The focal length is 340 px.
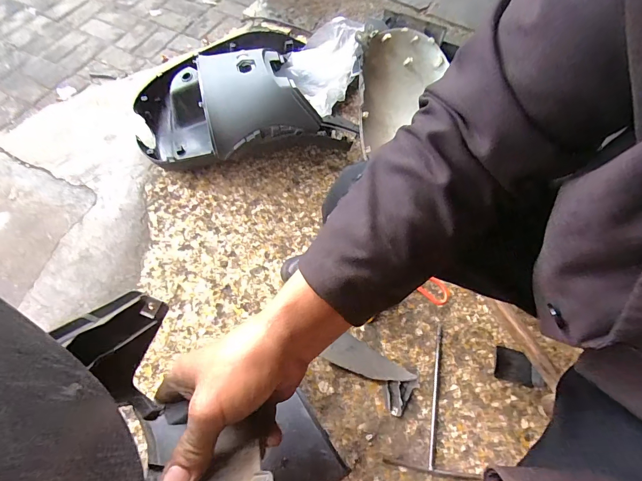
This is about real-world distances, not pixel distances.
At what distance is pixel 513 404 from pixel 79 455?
2.545 feet

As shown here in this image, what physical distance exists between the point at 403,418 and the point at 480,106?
65.1 centimetres

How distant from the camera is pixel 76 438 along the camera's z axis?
188mm

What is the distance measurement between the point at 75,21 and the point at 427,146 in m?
1.859

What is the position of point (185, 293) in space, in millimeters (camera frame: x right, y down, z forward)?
(-316, 123, 789)

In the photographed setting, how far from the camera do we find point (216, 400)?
0.697ft

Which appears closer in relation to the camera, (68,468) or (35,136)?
(68,468)

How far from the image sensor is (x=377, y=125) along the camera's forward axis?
2.943 ft

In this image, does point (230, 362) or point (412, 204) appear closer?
point (230, 362)

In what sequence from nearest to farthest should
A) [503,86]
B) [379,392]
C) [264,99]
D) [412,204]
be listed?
1. [503,86]
2. [412,204]
3. [379,392]
4. [264,99]

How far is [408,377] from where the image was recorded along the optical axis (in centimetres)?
69.8

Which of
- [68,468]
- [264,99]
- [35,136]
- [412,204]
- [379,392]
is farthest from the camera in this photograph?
[35,136]

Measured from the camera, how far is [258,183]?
0.933m

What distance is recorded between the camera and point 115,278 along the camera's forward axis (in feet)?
2.618

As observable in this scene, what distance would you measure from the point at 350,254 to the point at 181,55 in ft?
4.914

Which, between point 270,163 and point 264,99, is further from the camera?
point 270,163

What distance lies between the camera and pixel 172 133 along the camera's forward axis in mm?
966

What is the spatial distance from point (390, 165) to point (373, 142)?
61.7 cm

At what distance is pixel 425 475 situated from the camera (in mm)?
642

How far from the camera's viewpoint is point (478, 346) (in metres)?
0.751

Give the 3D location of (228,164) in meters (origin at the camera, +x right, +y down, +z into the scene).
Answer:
(-0.260, -0.212, 0.947)

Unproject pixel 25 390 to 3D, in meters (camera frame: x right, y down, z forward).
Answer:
(-0.157, 0.080, 0.179)

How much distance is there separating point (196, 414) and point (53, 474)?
0.070m
